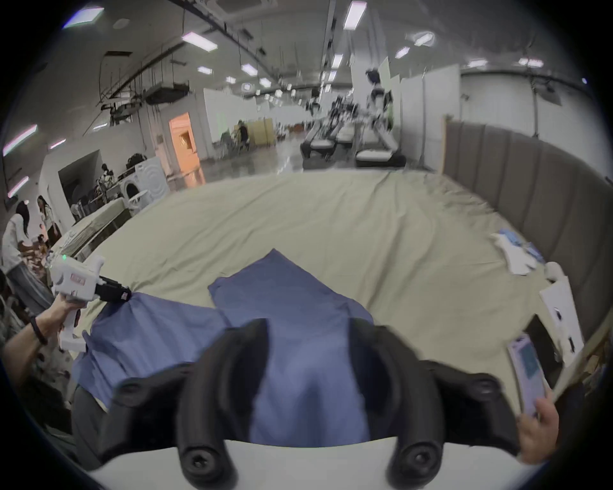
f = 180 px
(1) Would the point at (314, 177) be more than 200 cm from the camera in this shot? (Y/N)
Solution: N
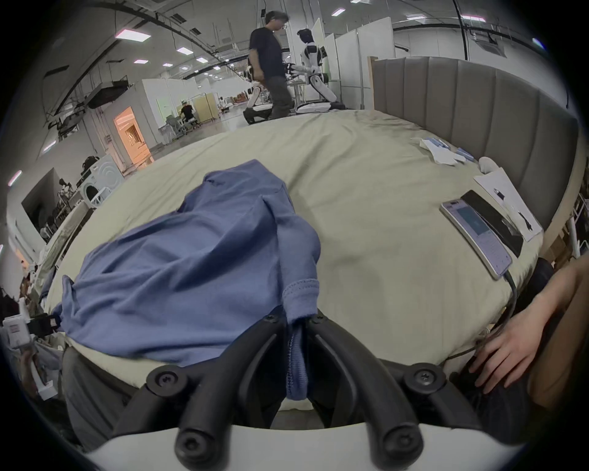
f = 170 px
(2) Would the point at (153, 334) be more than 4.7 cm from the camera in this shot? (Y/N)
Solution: Y
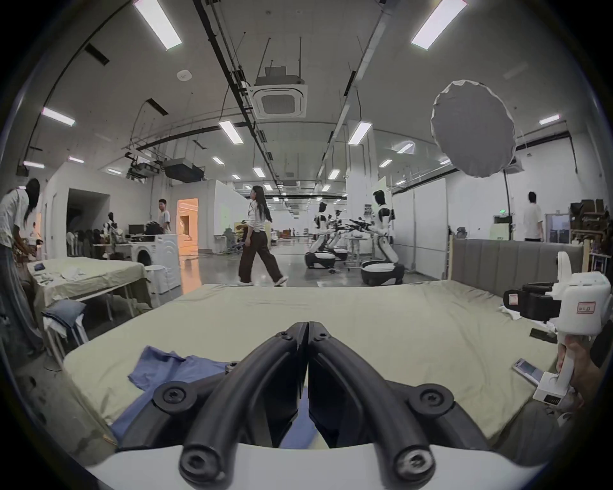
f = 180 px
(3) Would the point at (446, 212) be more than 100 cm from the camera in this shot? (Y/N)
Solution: Y
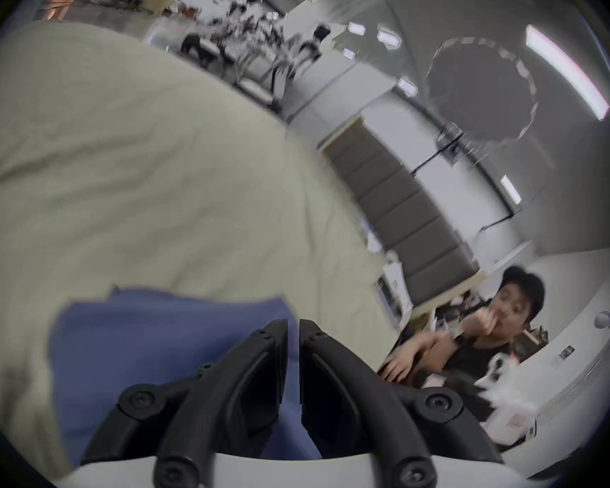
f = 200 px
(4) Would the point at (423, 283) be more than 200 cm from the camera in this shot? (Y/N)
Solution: N
